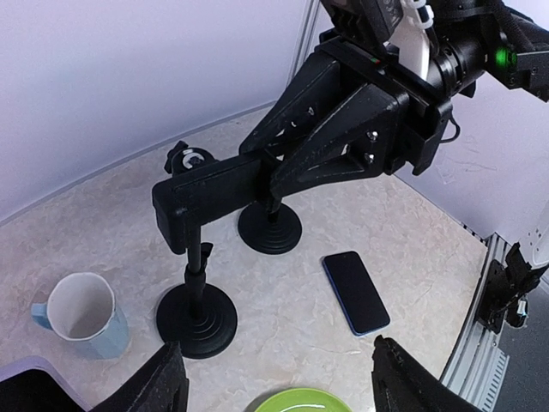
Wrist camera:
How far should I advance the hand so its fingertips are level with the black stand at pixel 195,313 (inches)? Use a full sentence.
The forward offset of the black stand at pixel 195,313 from the gripper's fingertips along the tool axis is 8.0 inches.
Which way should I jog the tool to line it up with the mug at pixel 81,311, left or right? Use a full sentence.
For alignment with the mug at pixel 81,311, the direction of travel is left.
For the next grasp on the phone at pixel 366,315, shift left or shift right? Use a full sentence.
To bring the tool in line with the phone at pixel 366,315, nudge it right.
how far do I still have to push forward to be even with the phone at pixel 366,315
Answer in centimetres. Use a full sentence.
The fingertips would come level with the phone at pixel 366,315 after a forward move of 25.9 centimetres.
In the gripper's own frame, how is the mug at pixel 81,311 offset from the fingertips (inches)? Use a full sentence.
Move the gripper 9.6 inches left, 6.6 inches down and 6.3 inches forward.
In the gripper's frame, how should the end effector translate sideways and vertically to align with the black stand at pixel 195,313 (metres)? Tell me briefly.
You'd move 0.103 metres left and 0.195 metres down.
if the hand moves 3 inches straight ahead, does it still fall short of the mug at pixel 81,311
yep
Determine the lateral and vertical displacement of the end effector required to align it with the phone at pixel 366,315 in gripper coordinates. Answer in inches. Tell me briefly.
It's 5.6 inches right and 10.3 inches down.
